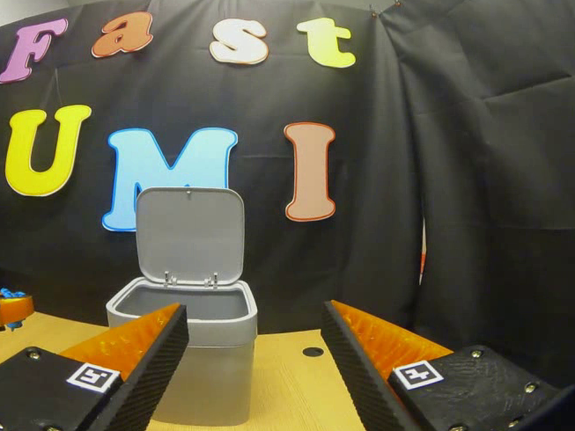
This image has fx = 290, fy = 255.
The surface at 246,125 sits 68.9 cm from the camera.
The camera sees the surface at 17,173 at a depth of 50.9 cm.
The surface at 468,272 is at a depth of 61.4 cm.
The surface at 350,91 is at a depth of 77.2 cm.
Along the camera's viewing axis, the surface at 247,62 is 69.8 cm out.
